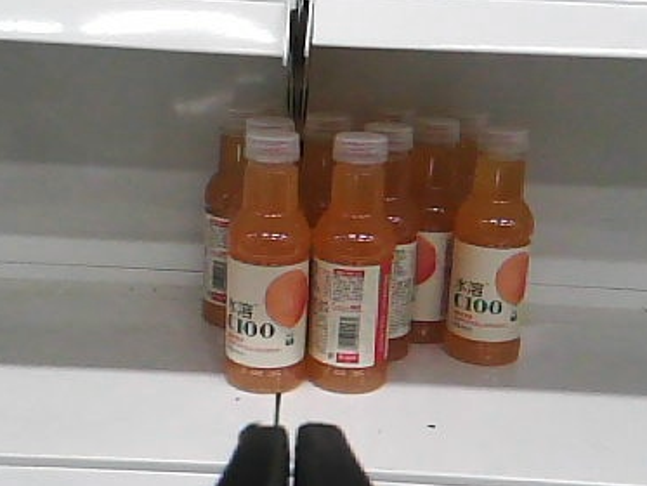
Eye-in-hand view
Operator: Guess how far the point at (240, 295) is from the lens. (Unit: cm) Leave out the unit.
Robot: 63.8
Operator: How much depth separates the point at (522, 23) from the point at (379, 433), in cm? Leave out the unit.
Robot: 14.5
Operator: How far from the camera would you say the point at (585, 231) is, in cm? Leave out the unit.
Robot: 87.2
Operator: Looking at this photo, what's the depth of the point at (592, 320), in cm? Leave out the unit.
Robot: 84.1
